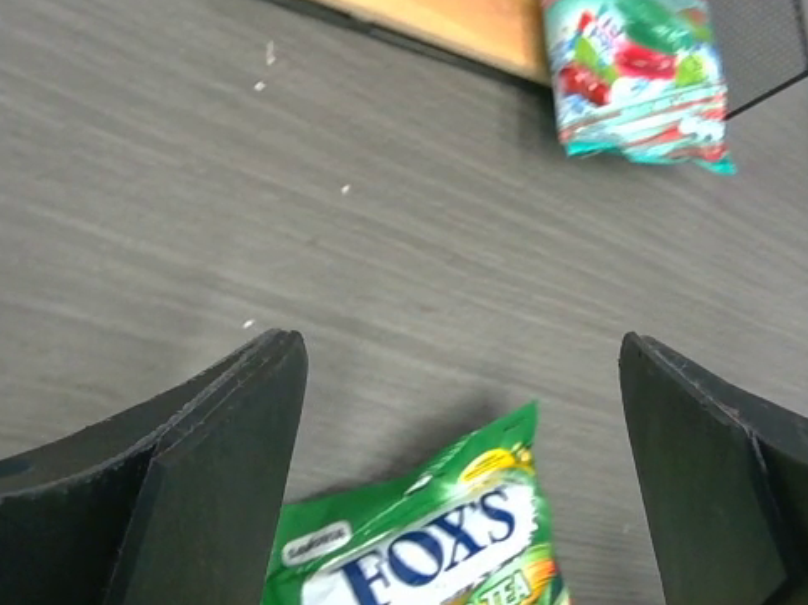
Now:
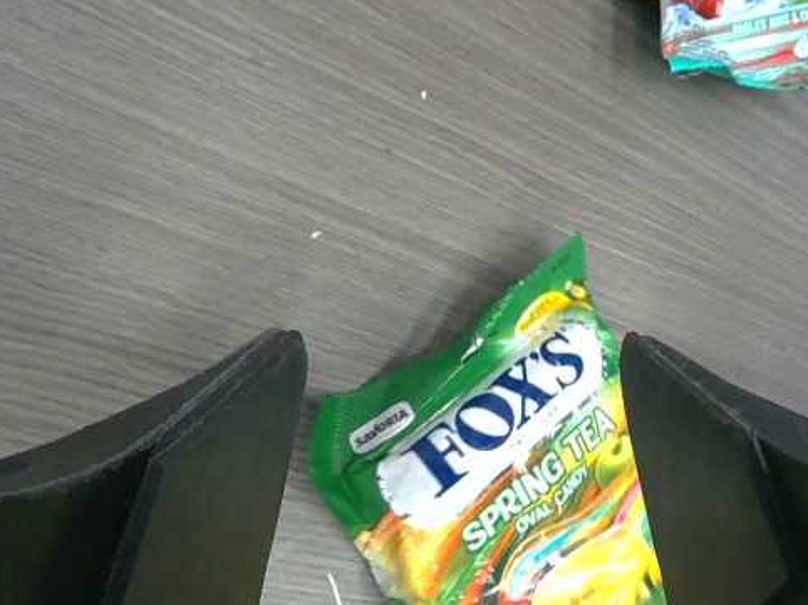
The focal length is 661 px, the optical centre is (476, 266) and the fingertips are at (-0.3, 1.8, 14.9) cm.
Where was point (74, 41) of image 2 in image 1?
[16, 162]
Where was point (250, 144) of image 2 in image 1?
[183, 245]
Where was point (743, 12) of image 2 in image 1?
[630, 98]
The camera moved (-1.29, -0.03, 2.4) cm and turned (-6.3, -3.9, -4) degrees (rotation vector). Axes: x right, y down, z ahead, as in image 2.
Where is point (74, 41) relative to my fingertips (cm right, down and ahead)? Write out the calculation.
Match in image 1: (16, 162)
Lens distortion: small, but the shift is too small to rely on once the turn is undone
Depth ≈ 19.9 cm
Right of the camera ≈ -12.3 cm
Down from the camera ≈ -6.9 cm
From the fingertips = (right, down, depth) - fingertips = (-12.3, -6.9, 19.9) - (-0.3, 1.8, 14.9) = (-12.0, -8.7, 5.0) cm
Between the fingers? no
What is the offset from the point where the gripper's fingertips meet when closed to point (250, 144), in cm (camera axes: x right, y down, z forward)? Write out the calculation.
Match in image 1: (183, 245)
Lens distortion: small
With the camera's turn undone = (183, 245) rotated by (6.3, 3.9, 4) degrees = (237, 155)
Disparity in x = 237 - 250 = -13 px
Pixels from centre = 237 - 476 = -239 px
Depth = (focal length · move right - pixels from centre · move ahead) / disparity = (661 · (-1.29) - (-239) · 2.4) / (-13) = (-852.69 - (-573.6)) / (-13) = -279.09 / (-13) = 21.5 cm
Right of the camera = (x - centre x) · depth / focal length = (250 - 476) · 21.5 / 661 = -7.4 cm
Down from the camera = (y - centre y) · depth / focal length = (144 - 266) · 21.5 / 661 = -4.0 cm
From the fingertips = (right, down, depth) - fingertips = (-7.4, -4.0, 21.5) - (-0.3, 1.8, 14.9) = (-7.1, -5.8, 6.6) cm
Between the fingers? no
